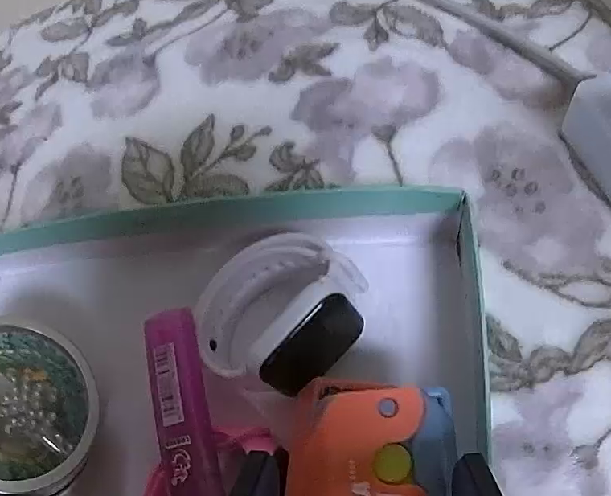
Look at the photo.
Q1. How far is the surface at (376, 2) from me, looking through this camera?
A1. I'd say 0.257 meters.

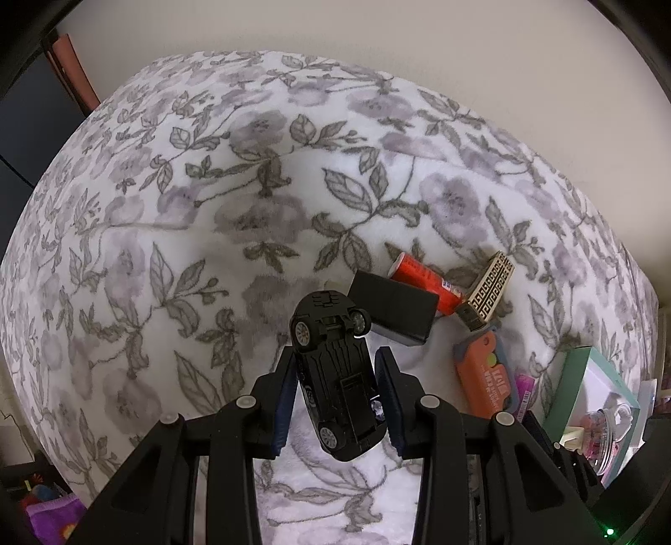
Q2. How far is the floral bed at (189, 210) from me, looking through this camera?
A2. I'd say 0.195 meters.

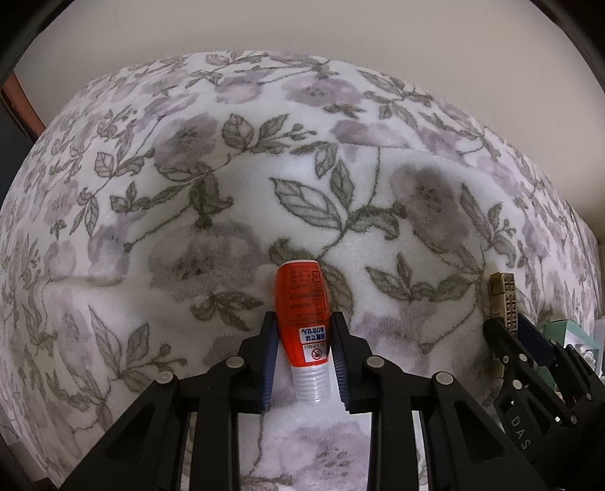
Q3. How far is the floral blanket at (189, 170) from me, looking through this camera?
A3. I'd say 0.153 meters.

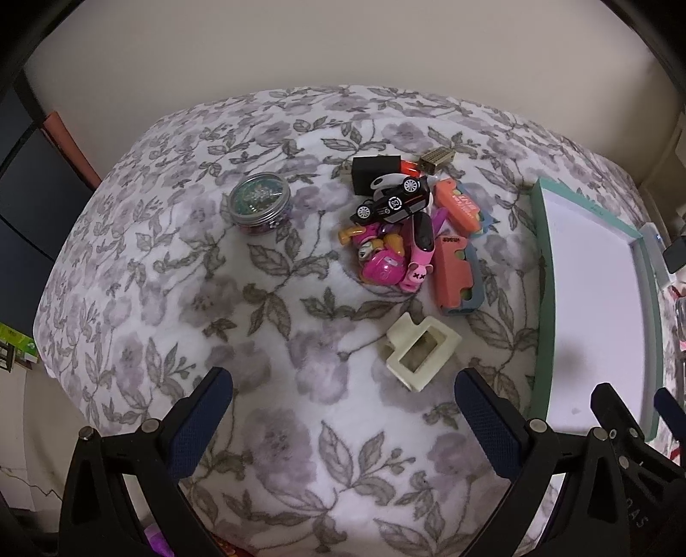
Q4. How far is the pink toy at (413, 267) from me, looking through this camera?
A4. I'd say 0.196 meters.

